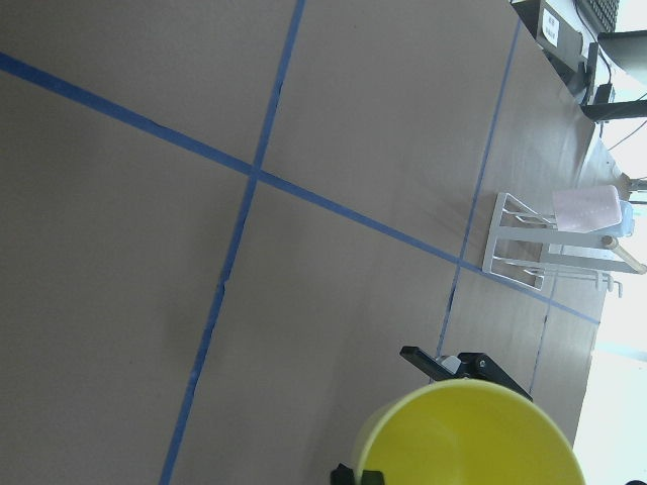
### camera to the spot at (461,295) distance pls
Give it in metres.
0.71 metres

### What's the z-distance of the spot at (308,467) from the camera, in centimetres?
52 centimetres

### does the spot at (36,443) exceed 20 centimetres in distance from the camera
Yes

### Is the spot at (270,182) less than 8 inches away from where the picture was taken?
No

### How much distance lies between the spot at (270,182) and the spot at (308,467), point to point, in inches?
12 inches

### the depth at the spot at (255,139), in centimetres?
42 centimetres

